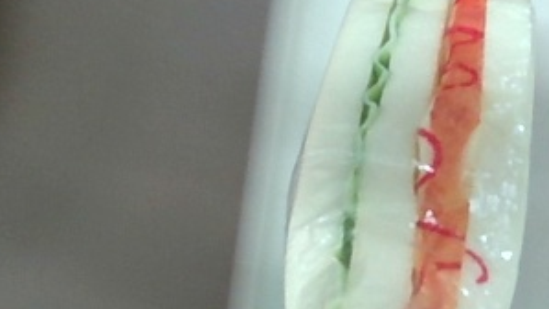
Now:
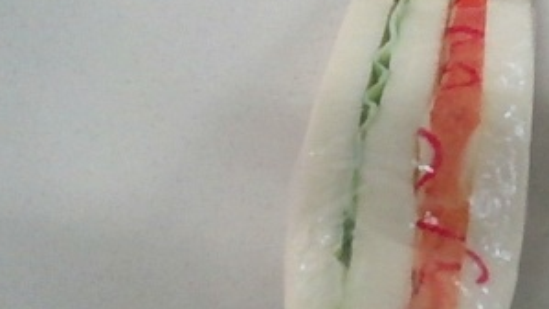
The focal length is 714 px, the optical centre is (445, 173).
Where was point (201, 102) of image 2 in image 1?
[536, 256]
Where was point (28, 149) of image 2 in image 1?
hidden
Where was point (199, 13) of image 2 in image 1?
[545, 197]
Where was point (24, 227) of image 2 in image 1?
out of view
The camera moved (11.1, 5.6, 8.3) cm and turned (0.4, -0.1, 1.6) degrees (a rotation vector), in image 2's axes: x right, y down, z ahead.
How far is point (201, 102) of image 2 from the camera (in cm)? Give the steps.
Match in image 1: (536, 256)
Lens distortion: small
Corrected for the turn = (536, 256) rotated by (-0.4, 0.1, -1.6) degrees = (540, 258)
Disparity in x = 540 - 201 = 339 px
Pixels from centre = 540 - 445 = 95 px
Depth = (focal length * move right - pixels from centre * move ahead) / disparity = (714 * 11.1 - 95 * 8.3) / 339 = (7925.4 - 788.5) / 339 = 7136.9 / 339 = 21.1 cm
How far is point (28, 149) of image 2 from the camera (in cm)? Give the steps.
Match in image 1: hidden, so can't triangulate
Estimated depth: about 21.7 cm
